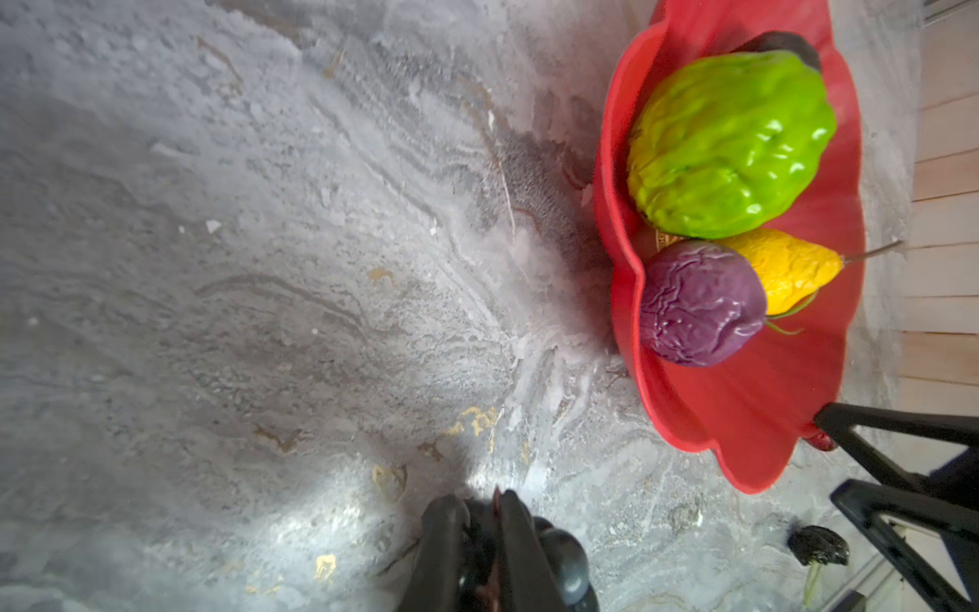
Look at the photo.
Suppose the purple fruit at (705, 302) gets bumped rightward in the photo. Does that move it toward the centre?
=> no
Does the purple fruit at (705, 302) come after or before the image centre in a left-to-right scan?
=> after
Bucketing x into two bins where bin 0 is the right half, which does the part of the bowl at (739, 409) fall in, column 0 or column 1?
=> column 0
